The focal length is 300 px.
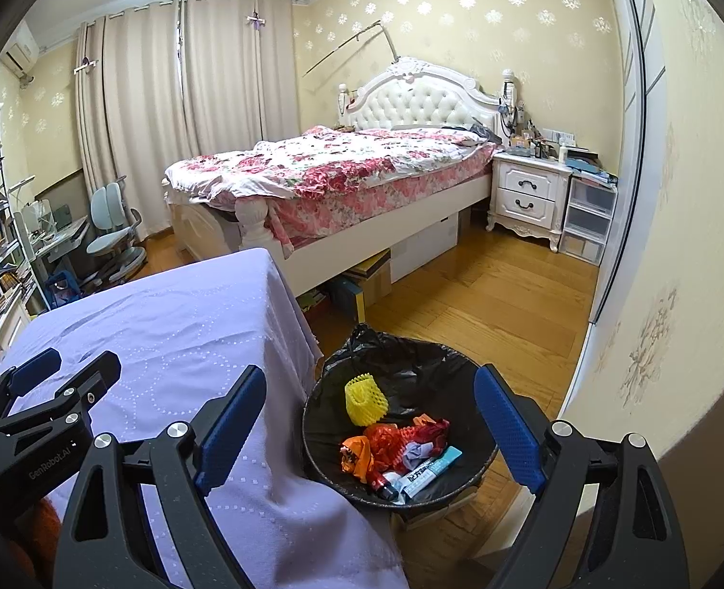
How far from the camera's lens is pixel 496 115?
172.4 centimetres

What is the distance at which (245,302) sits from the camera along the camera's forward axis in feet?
1.216

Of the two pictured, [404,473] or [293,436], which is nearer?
[293,436]

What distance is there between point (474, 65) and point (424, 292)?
6.194ft

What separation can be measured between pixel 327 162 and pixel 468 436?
928 mm

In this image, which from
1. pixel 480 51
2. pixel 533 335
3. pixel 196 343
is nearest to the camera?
pixel 196 343

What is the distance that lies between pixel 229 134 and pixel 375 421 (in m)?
3.145

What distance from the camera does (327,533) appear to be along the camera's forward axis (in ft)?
0.625

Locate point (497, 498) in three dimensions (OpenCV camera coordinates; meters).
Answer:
(0.351, 0.541, 0.584)

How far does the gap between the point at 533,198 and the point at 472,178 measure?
417 mm

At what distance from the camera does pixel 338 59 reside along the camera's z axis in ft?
8.154

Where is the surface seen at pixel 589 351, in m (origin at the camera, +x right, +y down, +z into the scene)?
(0.873, 0.222, 0.875)

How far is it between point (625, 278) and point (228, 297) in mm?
1048

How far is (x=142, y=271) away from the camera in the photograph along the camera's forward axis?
6.243 ft

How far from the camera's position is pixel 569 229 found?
58.95 inches

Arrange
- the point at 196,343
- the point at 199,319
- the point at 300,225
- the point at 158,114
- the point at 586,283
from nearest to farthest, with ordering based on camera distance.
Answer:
the point at 196,343, the point at 199,319, the point at 300,225, the point at 586,283, the point at 158,114

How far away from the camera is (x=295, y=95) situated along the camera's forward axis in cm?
282.8

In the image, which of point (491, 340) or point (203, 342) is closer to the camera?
point (203, 342)

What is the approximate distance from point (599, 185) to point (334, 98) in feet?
9.253

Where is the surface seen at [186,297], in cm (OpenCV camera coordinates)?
(-27.2, 0.5, 40.1)

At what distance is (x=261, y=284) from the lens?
405 mm

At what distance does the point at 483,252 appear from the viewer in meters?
1.653

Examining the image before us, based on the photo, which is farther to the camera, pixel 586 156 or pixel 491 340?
pixel 586 156
